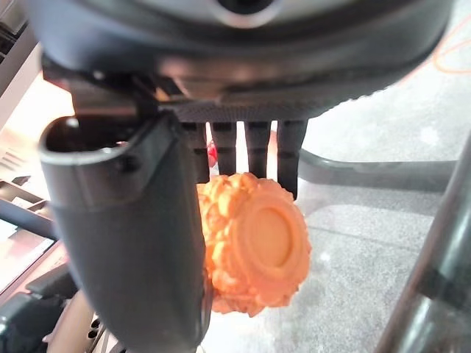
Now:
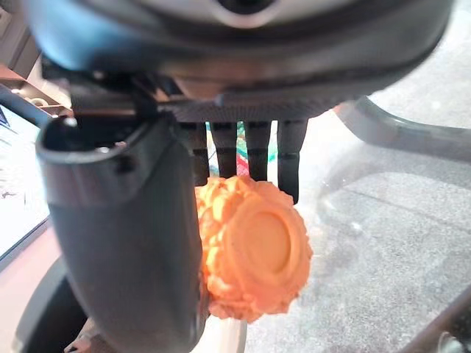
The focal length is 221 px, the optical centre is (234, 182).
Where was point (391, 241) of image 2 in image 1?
[348, 269]
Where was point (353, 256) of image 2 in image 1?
[320, 291]
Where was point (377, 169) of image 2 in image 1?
[323, 204]
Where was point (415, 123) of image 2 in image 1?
[342, 162]
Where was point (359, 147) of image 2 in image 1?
[305, 186]
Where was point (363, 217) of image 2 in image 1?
[321, 250]
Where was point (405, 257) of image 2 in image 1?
[363, 282]
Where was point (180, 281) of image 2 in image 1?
on the gripper
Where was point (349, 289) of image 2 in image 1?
[323, 328]
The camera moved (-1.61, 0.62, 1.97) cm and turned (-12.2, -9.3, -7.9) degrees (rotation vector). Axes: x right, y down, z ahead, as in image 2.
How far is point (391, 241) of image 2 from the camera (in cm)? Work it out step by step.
Same point in image 1: (348, 269)
Lens distortion: small
Corrected for the turn = (348, 269) rotated by (12.2, 9.3, 7.9) degrees = (377, 241)
Shift in x = 377 - 391 = -14 px
Pixels from centre = 377 - 234 = 143 px
Depth = (focal length · move right - pixels from centre · move ahead) / shift = (221 · (-1.61) - 143 · 1.97) / (-14) = (-355.81 - 281.71) / (-14) = -637.52 / (-14) = 45.5 cm
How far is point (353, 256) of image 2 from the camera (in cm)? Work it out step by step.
Same point in image 1: (320, 291)
Lens distortion: small
Corrected for the turn = (320, 291) rotated by (12.2, 9.3, 7.9) degrees = (342, 256)
Shift in x = 342 - 353 = -11 px
Pixels from centre = 342 - 234 = 108 px
Depth = (focal length · move right - pixels from centre · move ahead) / shift = (221 · (-1.61) - 108 · 1.97) / (-11) = (-355.81 - 212.76) / (-11) = -568.57 / (-11) = 51.7 cm
